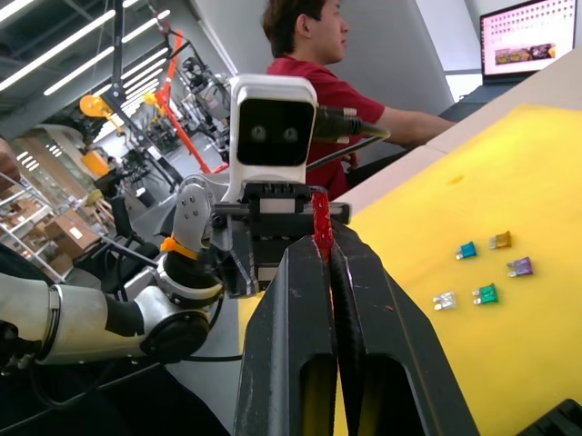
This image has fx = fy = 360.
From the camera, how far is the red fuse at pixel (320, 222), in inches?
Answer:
About 3.7 inches.
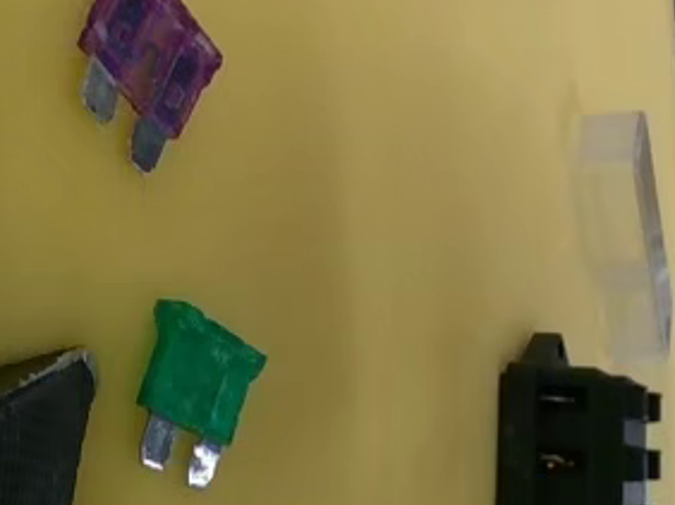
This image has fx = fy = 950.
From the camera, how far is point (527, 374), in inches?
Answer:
About 8.8 inches.
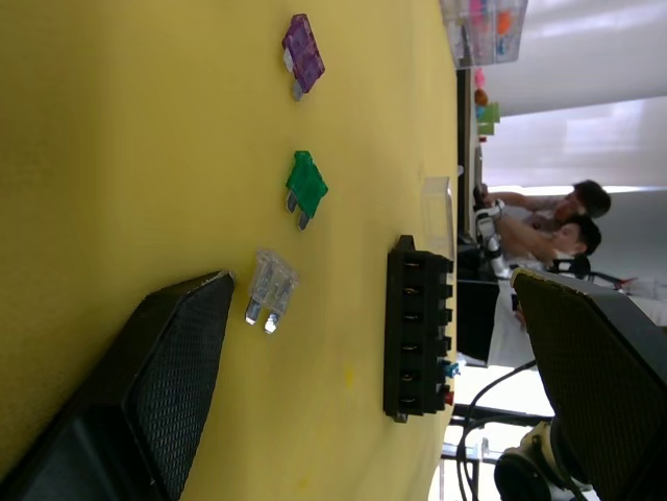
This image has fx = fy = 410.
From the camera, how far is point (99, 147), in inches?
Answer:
About 2.5 inches.
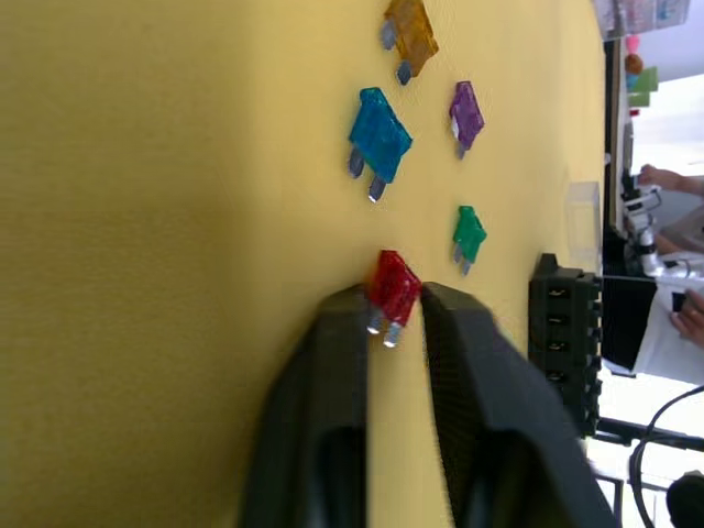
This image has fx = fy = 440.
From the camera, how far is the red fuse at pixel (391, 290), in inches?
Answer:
About 4.0 inches.
